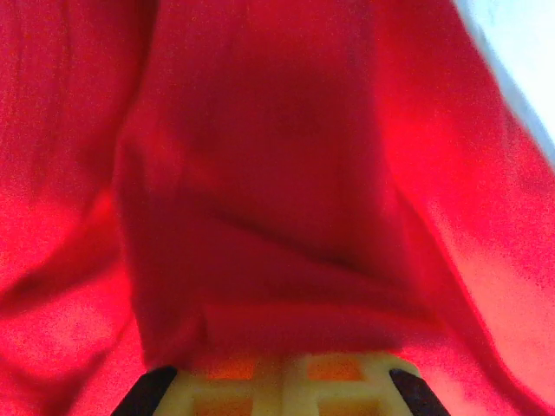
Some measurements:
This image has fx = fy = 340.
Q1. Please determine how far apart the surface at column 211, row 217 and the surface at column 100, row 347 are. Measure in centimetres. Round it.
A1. approx 5cm

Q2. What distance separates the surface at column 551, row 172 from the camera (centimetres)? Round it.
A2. Its depth is about 10cm.

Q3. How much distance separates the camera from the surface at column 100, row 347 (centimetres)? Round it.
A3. Close to 9cm.

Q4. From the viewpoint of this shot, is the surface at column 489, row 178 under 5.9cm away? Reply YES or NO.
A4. NO

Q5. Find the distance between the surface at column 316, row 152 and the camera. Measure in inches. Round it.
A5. Its depth is about 3in.

